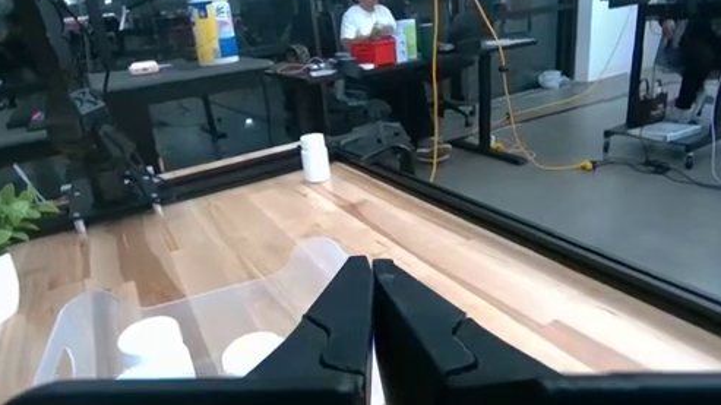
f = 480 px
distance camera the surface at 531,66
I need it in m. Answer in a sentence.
It's roughly 4.63m from the lens.
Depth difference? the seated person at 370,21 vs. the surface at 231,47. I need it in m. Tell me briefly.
Roughly 1.45m farther from the camera.
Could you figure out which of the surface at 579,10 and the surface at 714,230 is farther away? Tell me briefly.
Looks like the surface at 579,10.
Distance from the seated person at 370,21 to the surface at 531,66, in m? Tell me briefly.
Straight line: 2.49m.
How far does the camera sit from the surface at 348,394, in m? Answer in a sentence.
The depth is 0.04m.
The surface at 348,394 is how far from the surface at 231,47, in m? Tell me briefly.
~1.37m
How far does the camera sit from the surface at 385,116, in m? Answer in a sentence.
Its depth is about 3.01m.
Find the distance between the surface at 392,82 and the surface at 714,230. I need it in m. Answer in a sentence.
It's about 1.77m.
